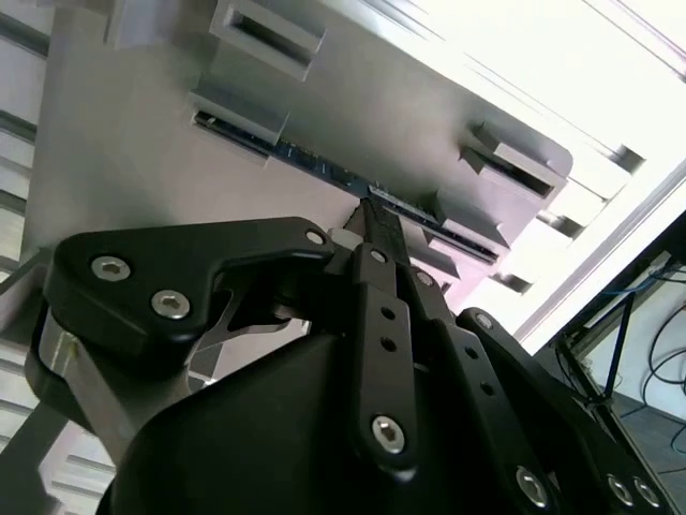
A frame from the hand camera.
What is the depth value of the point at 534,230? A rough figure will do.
The point at 534,230 sits 21 cm from the camera.
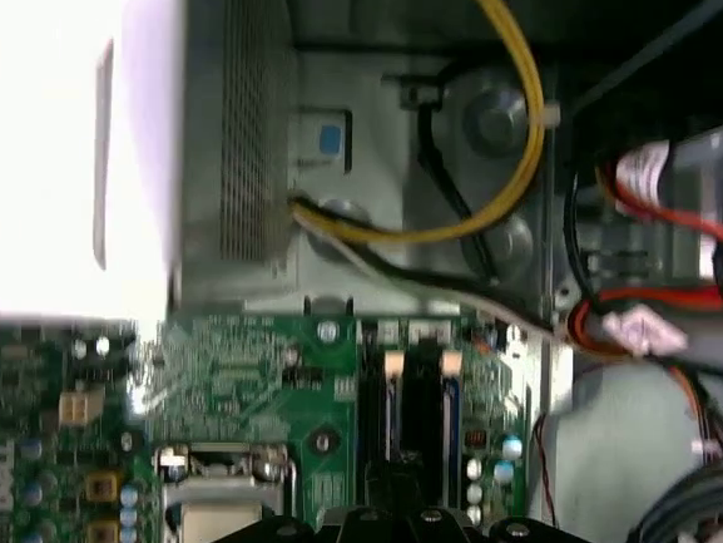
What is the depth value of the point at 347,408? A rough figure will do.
The point at 347,408 sits 19 cm from the camera.
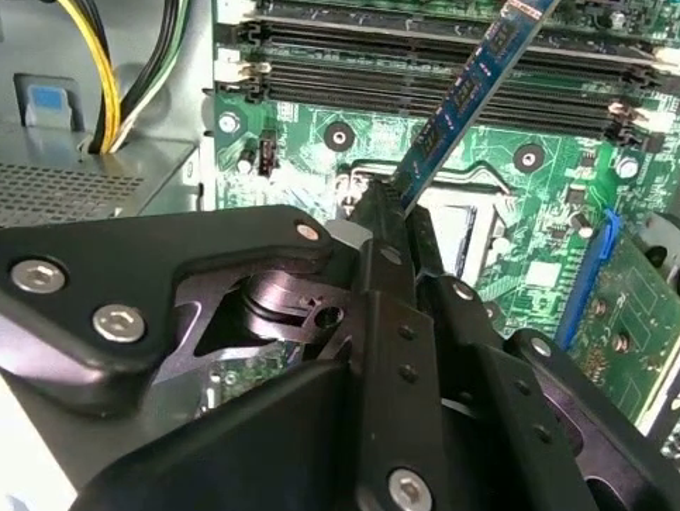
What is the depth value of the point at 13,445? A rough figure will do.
The point at 13,445 sits 7 cm from the camera.
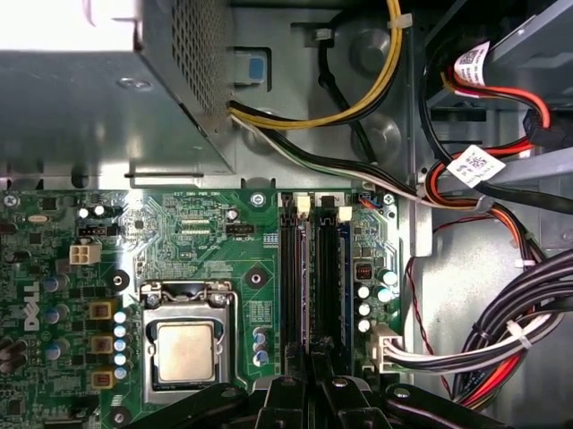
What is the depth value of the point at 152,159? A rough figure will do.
The point at 152,159 sits 15 cm from the camera.
